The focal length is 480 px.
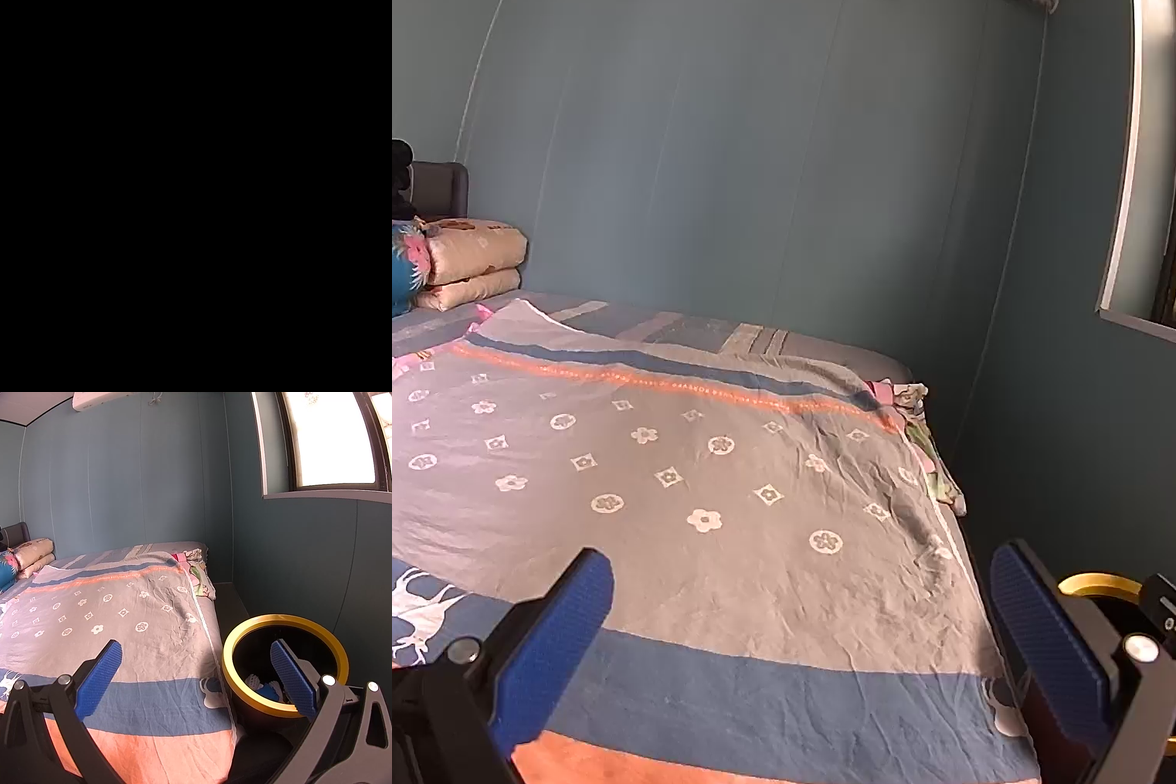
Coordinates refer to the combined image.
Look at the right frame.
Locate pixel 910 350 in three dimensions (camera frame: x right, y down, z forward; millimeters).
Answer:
(512, -173, 1884)

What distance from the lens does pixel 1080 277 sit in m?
1.085

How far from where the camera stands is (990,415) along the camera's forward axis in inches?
63.40

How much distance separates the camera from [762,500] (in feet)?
2.194

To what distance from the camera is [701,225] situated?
1861mm

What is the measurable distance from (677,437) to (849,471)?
11.58 inches

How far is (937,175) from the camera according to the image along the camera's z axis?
5.475 ft

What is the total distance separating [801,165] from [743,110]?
1.147 feet

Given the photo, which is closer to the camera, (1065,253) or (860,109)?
(1065,253)

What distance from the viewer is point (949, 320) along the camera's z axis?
182.5cm

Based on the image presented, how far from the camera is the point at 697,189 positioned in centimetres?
181.7

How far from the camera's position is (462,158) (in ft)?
6.151

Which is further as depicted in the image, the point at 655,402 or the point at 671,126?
the point at 671,126

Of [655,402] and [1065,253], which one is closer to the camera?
[655,402]

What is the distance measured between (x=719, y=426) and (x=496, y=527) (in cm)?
42.9

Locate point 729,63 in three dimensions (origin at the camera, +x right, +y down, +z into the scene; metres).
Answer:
(-0.238, -1.383, 1.637)

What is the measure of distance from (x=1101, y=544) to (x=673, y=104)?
2117mm

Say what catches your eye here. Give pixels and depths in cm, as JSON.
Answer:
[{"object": "bed", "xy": [646, 510], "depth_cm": 59.9}]
